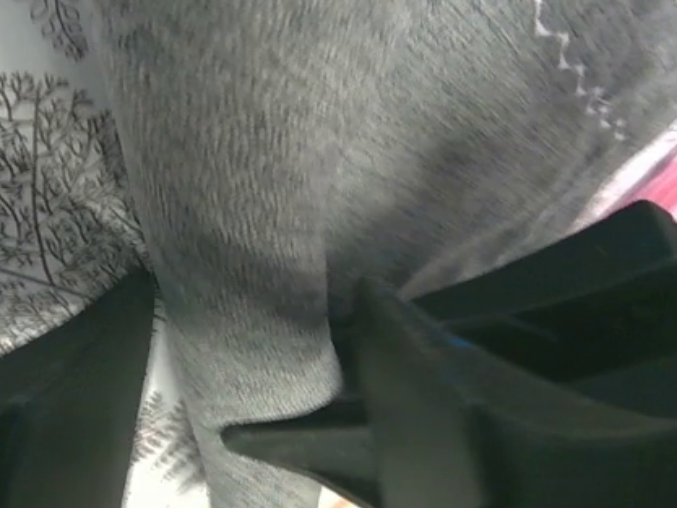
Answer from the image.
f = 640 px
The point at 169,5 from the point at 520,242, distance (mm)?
182
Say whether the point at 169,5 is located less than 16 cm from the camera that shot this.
yes
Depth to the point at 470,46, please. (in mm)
151
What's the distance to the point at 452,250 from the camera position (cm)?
21.4
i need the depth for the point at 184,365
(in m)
0.157
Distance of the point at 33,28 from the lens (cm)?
8.9
